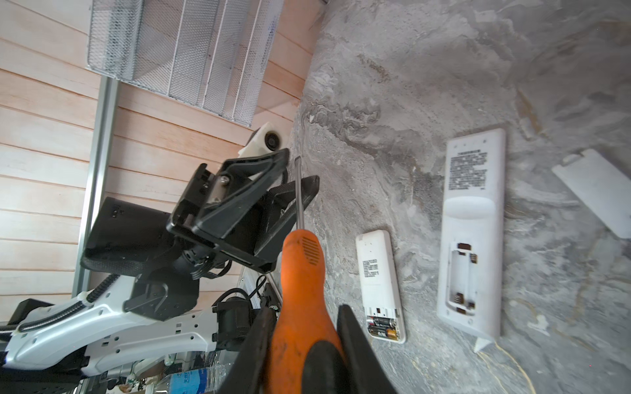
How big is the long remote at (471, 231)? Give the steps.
True size ≈ 17.8 cm
Edges: (468, 332), (475, 134)
Size in pixels = √((475 - 468)² + (332 - 134)²) = 198 px
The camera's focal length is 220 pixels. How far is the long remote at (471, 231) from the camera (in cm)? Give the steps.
Distance = focal length × true size / size in pixels = 220 × 17.8 / 198 = 19.8 cm
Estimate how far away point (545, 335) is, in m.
0.17
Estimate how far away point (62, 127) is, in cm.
48.7
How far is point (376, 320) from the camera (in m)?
0.28
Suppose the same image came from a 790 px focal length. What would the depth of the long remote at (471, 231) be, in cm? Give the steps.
Distance = focal length × true size / size in pixels = 790 × 17.8 / 198 = 71.0 cm
